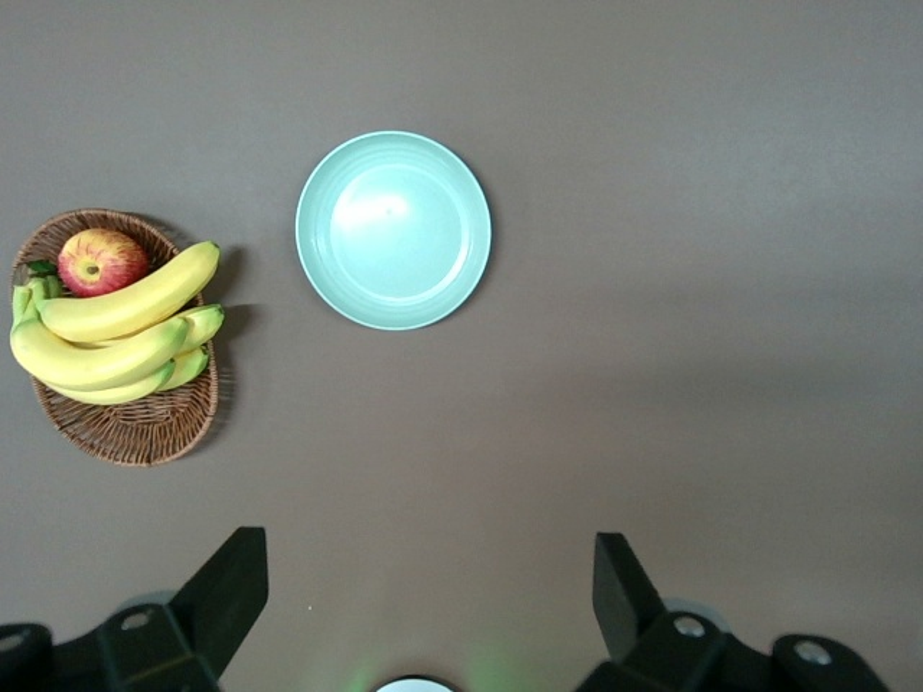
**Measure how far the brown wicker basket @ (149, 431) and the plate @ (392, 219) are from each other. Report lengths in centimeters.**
36.7 cm or so.

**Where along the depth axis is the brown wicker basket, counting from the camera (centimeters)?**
Around 63.0 cm.

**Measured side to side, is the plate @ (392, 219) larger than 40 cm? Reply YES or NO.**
NO

